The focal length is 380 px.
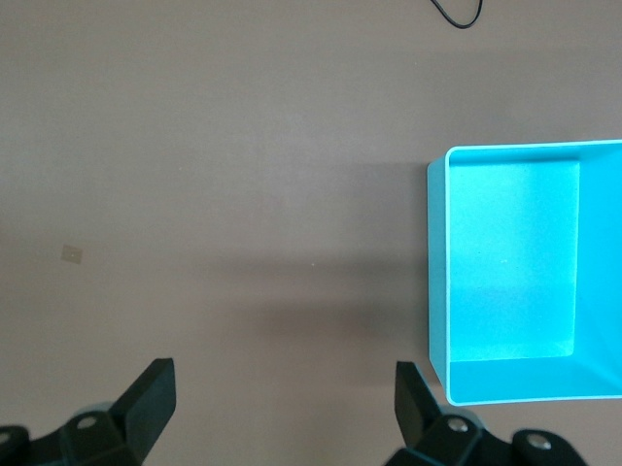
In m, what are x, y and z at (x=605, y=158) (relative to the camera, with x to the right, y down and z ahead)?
(0.387, -0.100, 0.492)

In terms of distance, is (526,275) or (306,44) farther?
(526,275)

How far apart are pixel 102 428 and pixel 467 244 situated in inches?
20.81

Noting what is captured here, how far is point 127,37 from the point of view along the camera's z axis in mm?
517

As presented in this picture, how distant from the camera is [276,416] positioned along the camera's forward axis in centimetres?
57.3

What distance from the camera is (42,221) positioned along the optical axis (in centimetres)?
54.1

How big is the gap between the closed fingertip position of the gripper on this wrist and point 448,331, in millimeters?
347

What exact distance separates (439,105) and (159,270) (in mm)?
467

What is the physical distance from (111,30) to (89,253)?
0.32m

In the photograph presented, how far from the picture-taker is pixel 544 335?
562mm

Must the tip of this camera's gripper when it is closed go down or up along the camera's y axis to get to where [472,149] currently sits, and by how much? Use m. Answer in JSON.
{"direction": "up", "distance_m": 0.157}

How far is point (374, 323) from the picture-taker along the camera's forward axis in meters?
0.56

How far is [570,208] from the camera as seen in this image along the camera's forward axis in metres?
0.54

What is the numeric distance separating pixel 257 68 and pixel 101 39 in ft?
0.72

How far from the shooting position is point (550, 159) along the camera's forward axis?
20.88 inches

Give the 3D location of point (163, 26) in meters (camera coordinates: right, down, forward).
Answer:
(-0.207, -0.288, 0.515)

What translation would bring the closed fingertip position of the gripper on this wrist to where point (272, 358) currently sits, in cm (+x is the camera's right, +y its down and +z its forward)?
(-5.0, 12.7, 40.0)

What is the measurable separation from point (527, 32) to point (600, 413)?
581 mm

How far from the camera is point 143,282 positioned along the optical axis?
0.55 metres

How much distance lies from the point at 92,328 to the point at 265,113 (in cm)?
40.9

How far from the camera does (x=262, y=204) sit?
0.54m

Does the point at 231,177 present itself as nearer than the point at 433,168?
No

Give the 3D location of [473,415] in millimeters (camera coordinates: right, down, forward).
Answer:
(246, 278, 573)

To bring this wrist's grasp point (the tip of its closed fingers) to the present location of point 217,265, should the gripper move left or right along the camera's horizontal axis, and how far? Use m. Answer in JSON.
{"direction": "left", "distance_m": 0.130}

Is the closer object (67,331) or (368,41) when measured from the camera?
(368,41)
